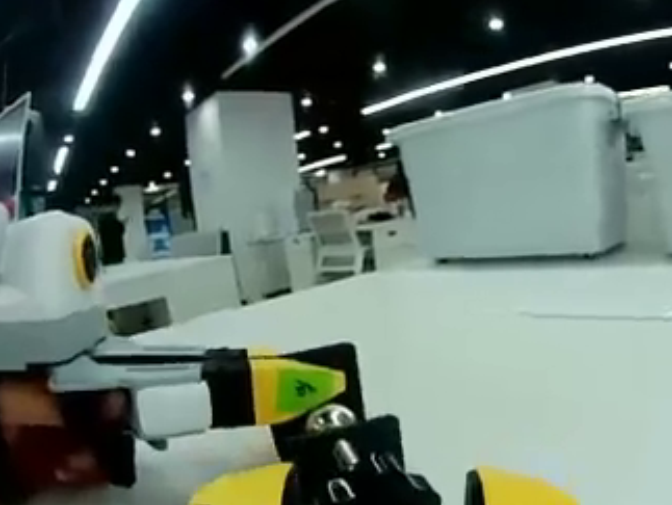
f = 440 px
A string stretched from the knob at <365, 487> to the spot at pixel <240, 42> would measure 4440 mm.
Of the knob at <365, 487> and the spot at pixel <240, 42>, the lower depth value goes to the knob at <365, 487>.
The segment joining the spot at pixel <577, 333> and the spot at pixel <544, 400> has a length of 118 mm.
The depth of the spot at pixel <556, 69> is 4309 mm.
The spot at pixel <150, 289> and the spot at pixel <556, 69> sit about 4741 mm from each other.
Comparing the spot at pixel <492, 406> with the spot at pixel <577, 333>, the object at greater depth is the spot at pixel <577, 333>.
Seen from the camera, the spot at pixel <544, 400> lies at a depth of 209 mm.
The nearer to the camera, of the spot at pixel <623, 223> and the spot at pixel <150, 289>, is the spot at pixel <623, 223>.
